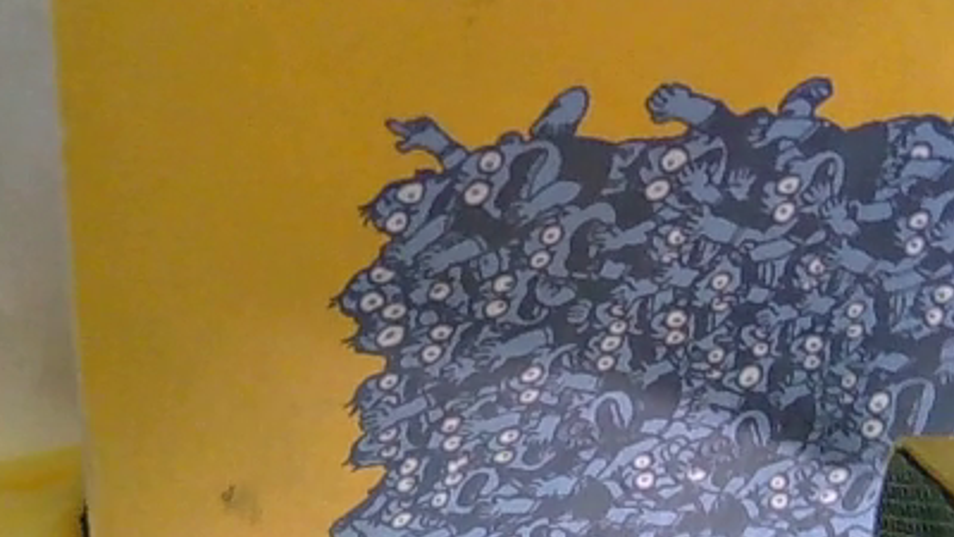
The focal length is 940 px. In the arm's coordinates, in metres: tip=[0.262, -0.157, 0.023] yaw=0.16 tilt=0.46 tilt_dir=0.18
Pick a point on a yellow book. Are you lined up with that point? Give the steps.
Yellow book: pixel (621, 108)
Spot straight below the gripper: (531, 477)
Offset right in the picture ~ 0.004 m
Offset up in the picture ~ 0.043 m
Picture right, in the arm's axes = (cos(yaw), sin(yaw)) = (cos(0.16), sin(0.16)) = (0.987, 0.159)
Picture up, in the arm's axes = (-sin(yaw), cos(yaw)) = (-0.159, 0.987)
Move = offset right * picture right + offset up * picture up = 0.004 * (0.987, 0.159) + 0.043 * (-0.159, 0.987) = (-0.003, 0.043) m
Goal = tip + move = (0.262, -0.157) + (-0.003, 0.043) = (0.259, -0.114) m
Length of the move = sqrt((-0.003)**2 + 0.043**2) = 0.043 m
Lined up (within 0.02 m)? 0.043 >= 0.02, so no
